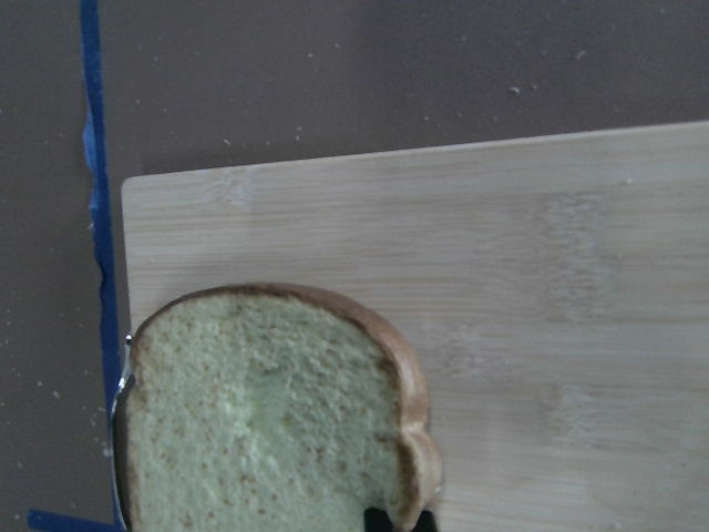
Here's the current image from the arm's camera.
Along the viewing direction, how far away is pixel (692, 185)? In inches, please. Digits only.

5.7

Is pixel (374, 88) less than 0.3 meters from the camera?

yes

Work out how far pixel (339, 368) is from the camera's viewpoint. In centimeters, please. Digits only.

14.5

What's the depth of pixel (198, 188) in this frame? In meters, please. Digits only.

0.194

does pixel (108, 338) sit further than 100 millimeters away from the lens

yes

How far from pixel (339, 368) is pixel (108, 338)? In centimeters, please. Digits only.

13.8

